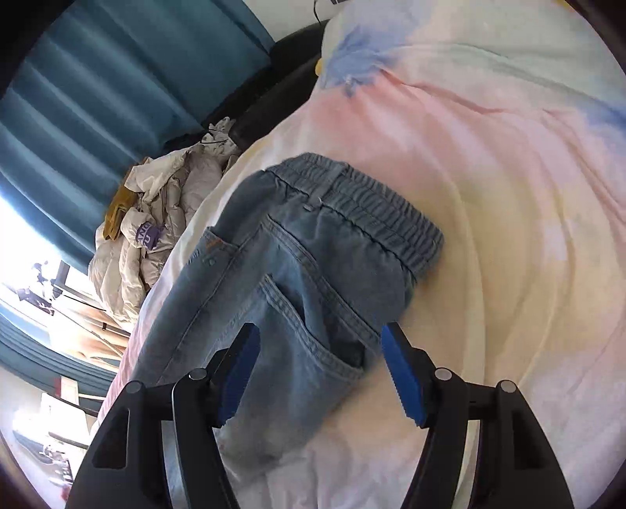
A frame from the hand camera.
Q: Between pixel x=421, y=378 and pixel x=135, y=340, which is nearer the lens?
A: Pixel x=421, y=378
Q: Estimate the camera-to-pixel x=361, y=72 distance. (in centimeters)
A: 33.9 centimetres
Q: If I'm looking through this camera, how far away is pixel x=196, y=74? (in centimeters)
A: 84.8 centimetres
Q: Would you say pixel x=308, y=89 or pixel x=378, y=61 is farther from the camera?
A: Pixel x=308, y=89
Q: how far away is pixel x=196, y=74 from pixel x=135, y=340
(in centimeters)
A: 127.9 centimetres
